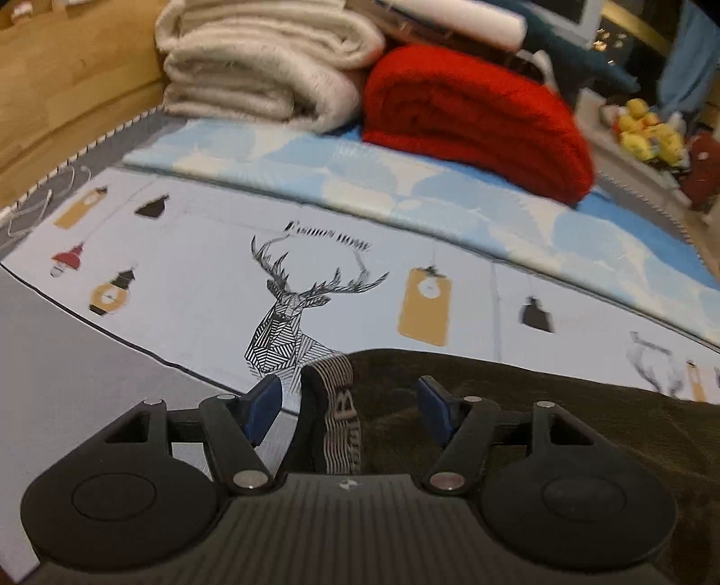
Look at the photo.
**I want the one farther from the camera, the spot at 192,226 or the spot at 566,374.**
spot at 192,226

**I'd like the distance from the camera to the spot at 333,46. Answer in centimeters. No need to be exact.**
57

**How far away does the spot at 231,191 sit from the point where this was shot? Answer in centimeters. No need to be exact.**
52

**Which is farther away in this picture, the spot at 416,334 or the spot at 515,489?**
spot at 416,334

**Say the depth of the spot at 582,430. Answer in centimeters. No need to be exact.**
7

